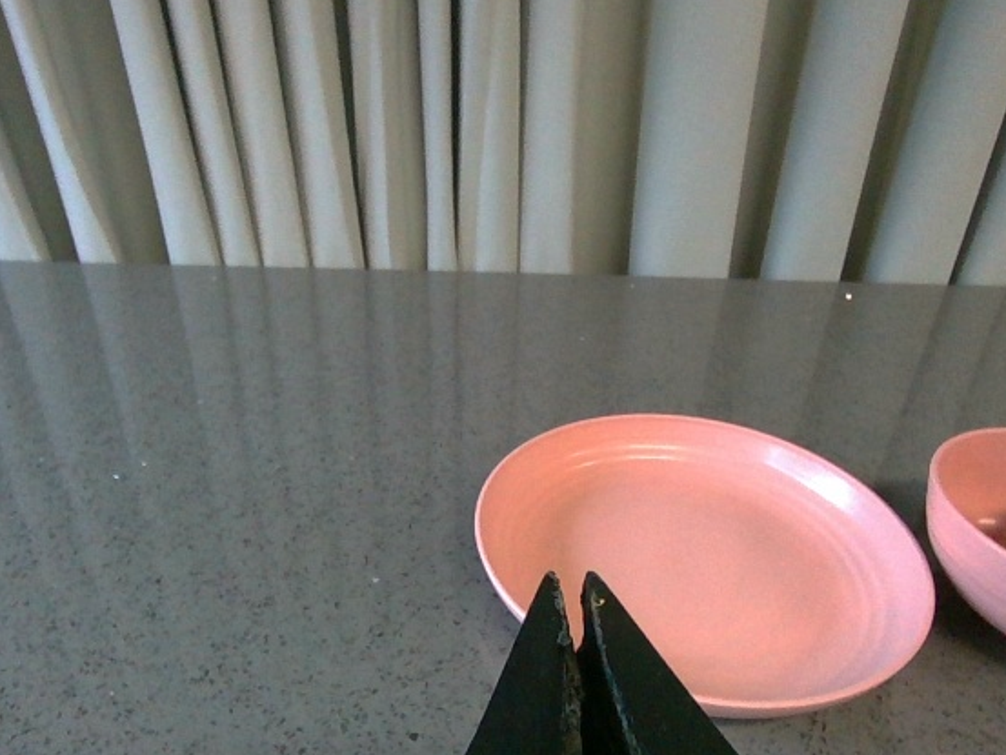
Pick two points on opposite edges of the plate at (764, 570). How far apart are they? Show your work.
Physical size ≈ 18.8 cm
Edges: (506, 457), (910, 657)
Size in the image = √((910 - 506)² + (657 - 457)²) = 451 px
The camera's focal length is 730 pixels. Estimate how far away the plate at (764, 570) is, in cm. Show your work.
Depth = focal length × physical size / size in the image = 730 × 18.8 / 451 = 30.4 cm
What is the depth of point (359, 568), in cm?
33.3
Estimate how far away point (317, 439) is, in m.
0.429
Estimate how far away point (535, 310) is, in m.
0.615
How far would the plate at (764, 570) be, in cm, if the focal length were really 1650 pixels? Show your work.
Depth = focal length × physical size / size in the image = 1650 × 18.8 / 451 = 68.8 cm
